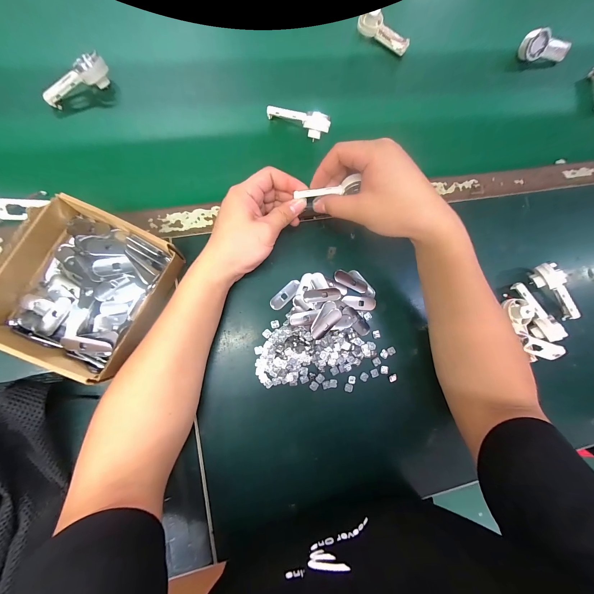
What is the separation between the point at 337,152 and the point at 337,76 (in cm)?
34.6

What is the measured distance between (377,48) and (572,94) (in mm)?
370

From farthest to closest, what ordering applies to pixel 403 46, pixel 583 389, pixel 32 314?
pixel 583 389 → pixel 403 46 → pixel 32 314

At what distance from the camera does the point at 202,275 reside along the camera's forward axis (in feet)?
0.903

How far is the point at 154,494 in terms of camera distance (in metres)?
0.249

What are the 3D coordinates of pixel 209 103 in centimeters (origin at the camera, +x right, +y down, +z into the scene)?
(-22.2, -49.2, 65.8)

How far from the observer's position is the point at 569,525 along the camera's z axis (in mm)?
183

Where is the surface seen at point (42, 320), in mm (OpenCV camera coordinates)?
(-293, 27, 298)

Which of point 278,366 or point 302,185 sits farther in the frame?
point 278,366

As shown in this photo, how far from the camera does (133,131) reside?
25.49 inches

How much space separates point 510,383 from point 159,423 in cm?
35.8

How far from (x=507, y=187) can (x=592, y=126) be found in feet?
0.757

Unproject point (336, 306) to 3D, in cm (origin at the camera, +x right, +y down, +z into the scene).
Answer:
(5.4, 1.3, 35.0)

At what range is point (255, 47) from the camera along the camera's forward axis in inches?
21.15

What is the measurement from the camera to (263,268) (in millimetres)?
357

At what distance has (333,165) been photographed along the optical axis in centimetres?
27.7

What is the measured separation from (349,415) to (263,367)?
13.1 cm

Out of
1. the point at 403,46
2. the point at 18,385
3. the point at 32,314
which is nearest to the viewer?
the point at 18,385

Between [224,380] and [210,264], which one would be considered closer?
[210,264]

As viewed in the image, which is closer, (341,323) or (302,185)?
(302,185)

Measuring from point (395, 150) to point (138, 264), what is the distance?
295 millimetres

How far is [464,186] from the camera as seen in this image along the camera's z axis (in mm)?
404

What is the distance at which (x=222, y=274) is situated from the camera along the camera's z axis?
0.281 meters
